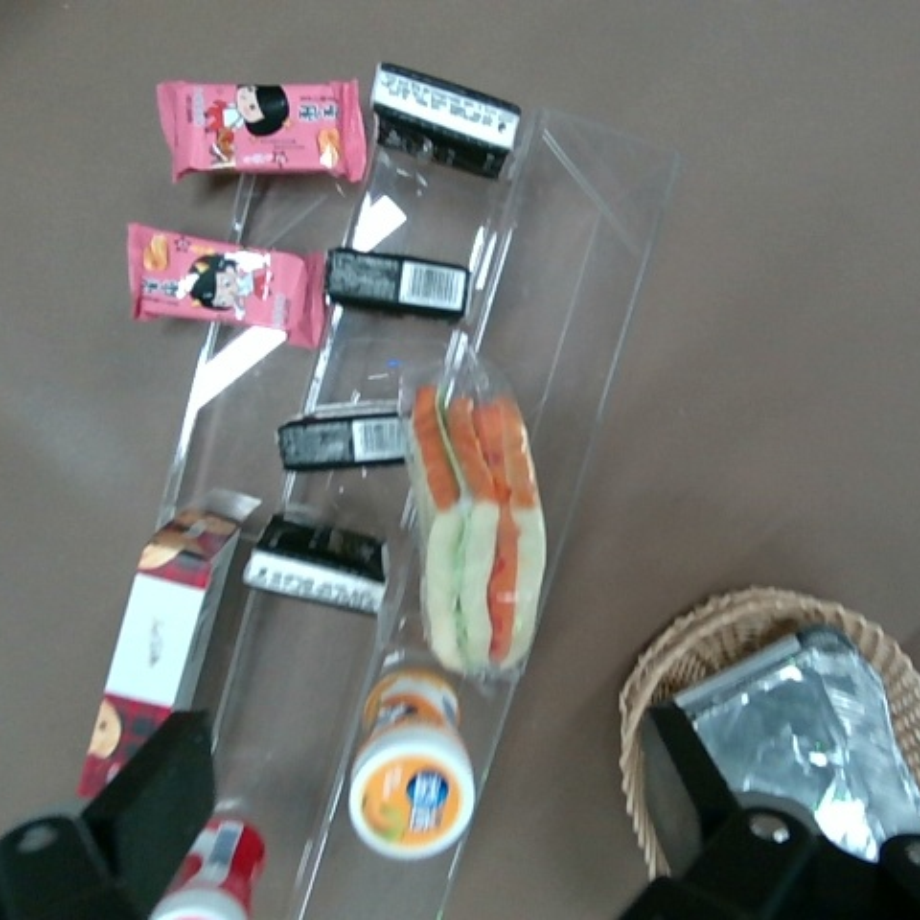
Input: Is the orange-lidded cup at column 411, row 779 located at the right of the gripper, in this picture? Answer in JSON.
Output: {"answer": false}
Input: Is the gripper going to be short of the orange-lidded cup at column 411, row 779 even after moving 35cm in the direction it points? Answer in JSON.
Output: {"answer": false}
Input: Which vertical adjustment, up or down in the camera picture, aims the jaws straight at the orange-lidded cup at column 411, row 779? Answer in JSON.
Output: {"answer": "down"}
